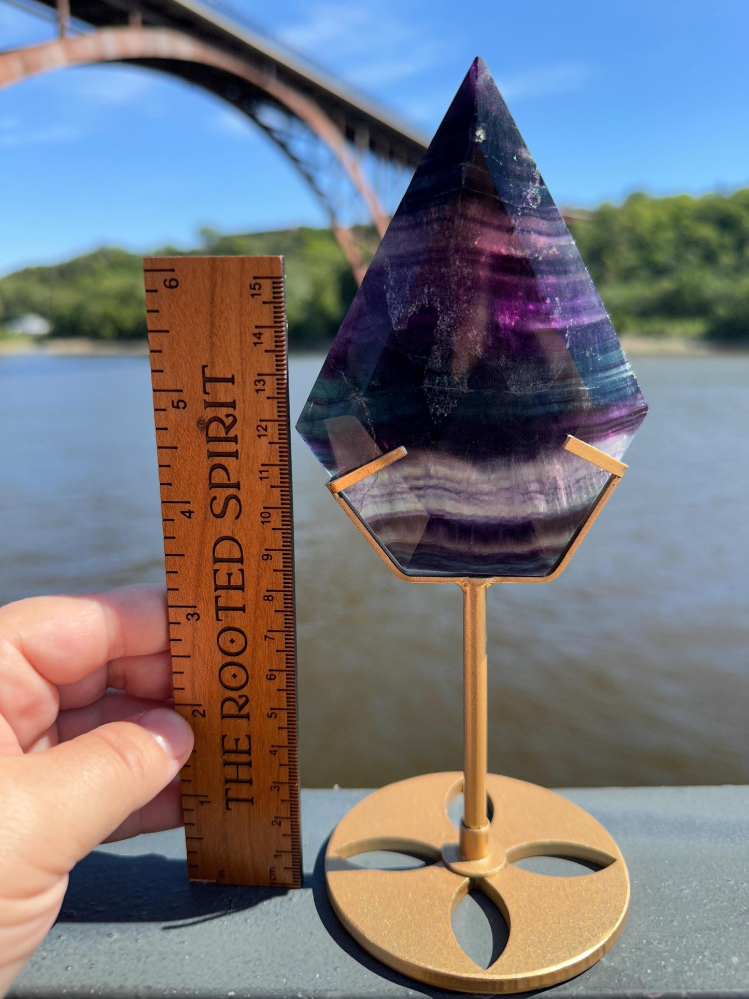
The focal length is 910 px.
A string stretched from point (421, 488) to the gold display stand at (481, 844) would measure 9.7 centimeters.
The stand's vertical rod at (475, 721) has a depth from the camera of 23.1 centimeters.
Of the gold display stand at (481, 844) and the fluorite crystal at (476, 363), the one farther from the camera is the gold display stand.
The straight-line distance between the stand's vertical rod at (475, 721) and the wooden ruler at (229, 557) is 7.5 centimeters.
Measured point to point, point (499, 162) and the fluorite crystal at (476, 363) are 4.5 centimeters apart.
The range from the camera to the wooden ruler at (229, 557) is 23.0 centimeters.
